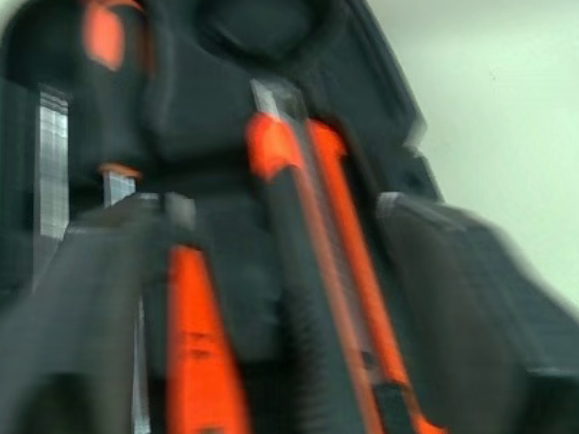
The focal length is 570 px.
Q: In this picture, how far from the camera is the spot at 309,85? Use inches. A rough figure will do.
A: Roughly 8 inches from the viewpoint.
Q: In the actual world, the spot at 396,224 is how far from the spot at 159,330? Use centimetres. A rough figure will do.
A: Around 10 centimetres.
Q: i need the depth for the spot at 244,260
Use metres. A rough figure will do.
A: Around 0.18 metres.
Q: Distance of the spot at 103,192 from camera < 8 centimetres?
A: No.
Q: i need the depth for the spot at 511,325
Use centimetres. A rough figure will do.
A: I'd estimate 7 centimetres.
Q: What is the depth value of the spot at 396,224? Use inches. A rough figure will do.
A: Approximately 4 inches.
